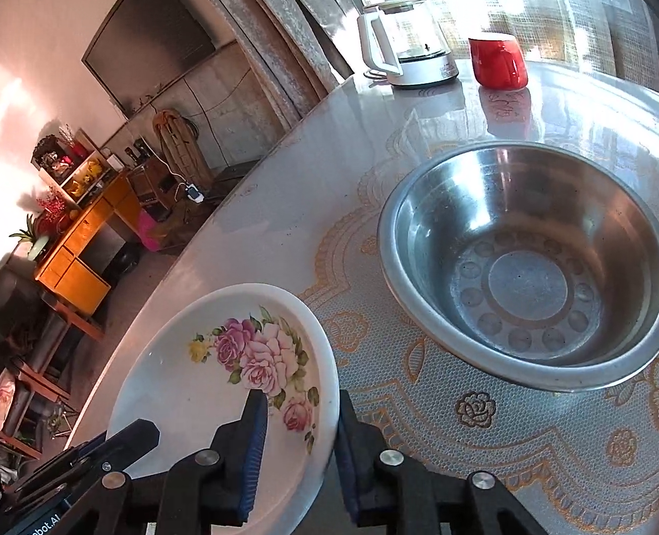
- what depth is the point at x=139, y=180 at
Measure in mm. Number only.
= 1939
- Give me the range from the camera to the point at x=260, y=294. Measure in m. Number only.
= 0.158
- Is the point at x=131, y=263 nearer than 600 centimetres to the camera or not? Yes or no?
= Yes.
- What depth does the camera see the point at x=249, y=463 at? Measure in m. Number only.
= 0.072
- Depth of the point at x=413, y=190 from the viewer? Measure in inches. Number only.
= 7.1
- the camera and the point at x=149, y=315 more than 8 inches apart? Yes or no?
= Yes.
